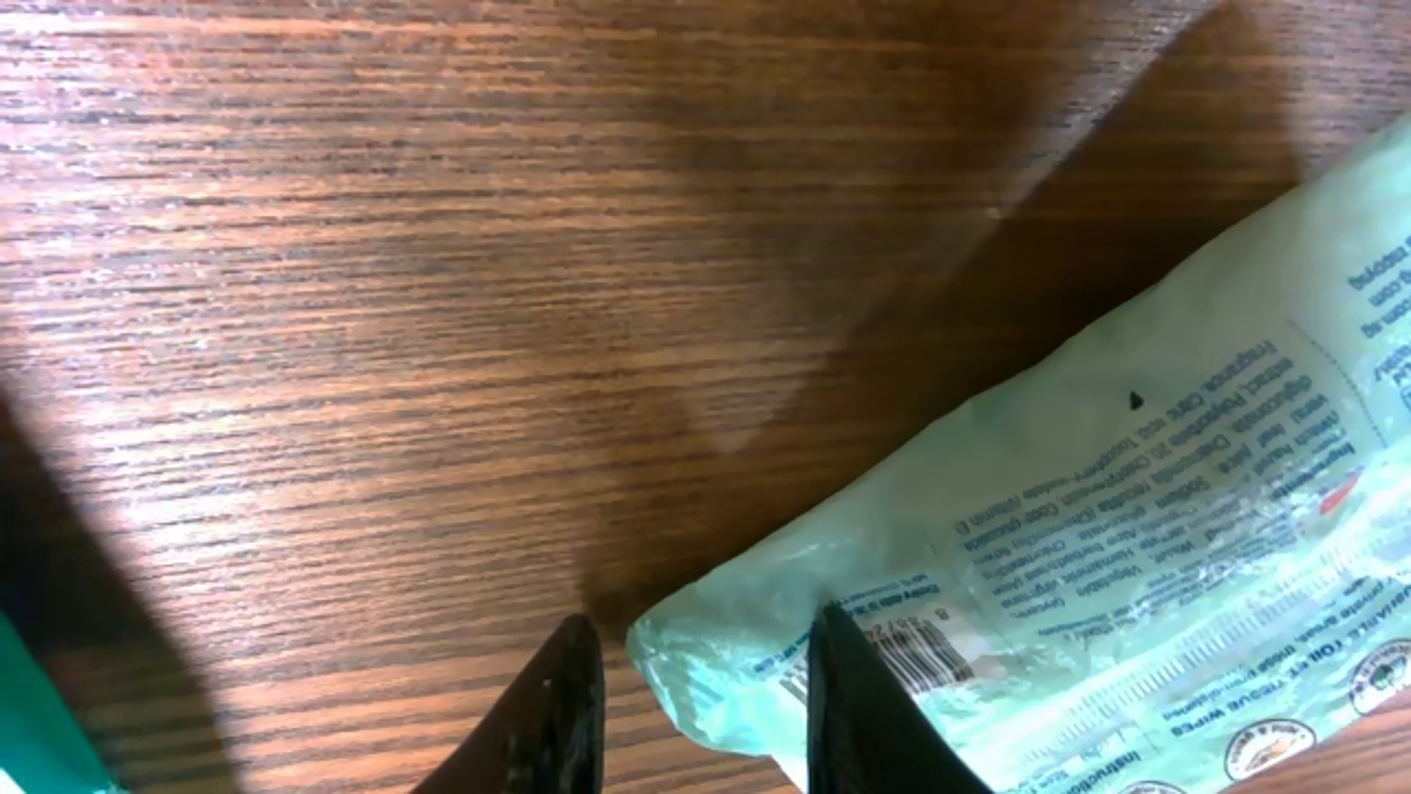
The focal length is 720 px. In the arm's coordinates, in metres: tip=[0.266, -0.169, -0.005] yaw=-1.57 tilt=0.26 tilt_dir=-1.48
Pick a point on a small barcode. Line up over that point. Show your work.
Small barcode: at (916, 649)
Where the gripper would land: (699, 651)
Offset right in the image ~ 0.026 m
Offset up in the image ~ 0.003 m
Image right, in the arm's axes = (cos(yaw), sin(yaw)) = (cos(-1.57), sin(-1.57)) = (0.001, -1.000)
Image up, in the arm's axes = (-sin(yaw), cos(yaw)) = (1.000, 0.001)
Move = offset right * image right + offset up * image up = 0.026 * (0.001, -1.000) + 0.003 * (1.000, 0.001) = (0.003, -0.026) m
Target = tip + move = (0.266, -0.169) + (0.003, -0.026) = (0.269, -0.195) m
Length of the move = sqrt(0.003**2 + (-0.026)**2) = 0.026 m
Lined up to begin with (within 0.02 m)? 0.026 >= 0.02, so no
